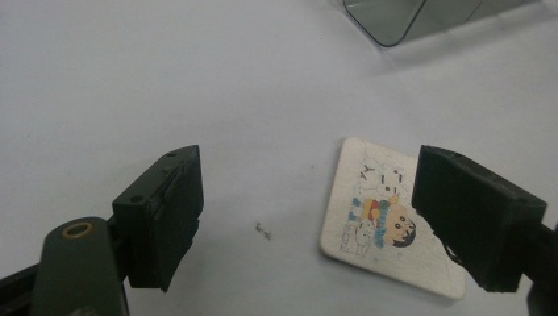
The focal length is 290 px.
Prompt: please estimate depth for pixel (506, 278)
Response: 6.4 centimeters

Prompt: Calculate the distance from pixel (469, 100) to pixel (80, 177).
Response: 20.4 centimeters

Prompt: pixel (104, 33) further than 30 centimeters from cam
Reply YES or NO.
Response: NO

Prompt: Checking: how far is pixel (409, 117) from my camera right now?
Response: 15.4 centimeters

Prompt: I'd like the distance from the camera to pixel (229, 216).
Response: 11.6 centimeters

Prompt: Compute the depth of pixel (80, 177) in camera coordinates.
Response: 11.6 centimeters

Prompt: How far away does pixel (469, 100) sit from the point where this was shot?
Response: 16.7 centimeters

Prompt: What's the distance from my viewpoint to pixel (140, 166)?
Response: 12.2 centimeters

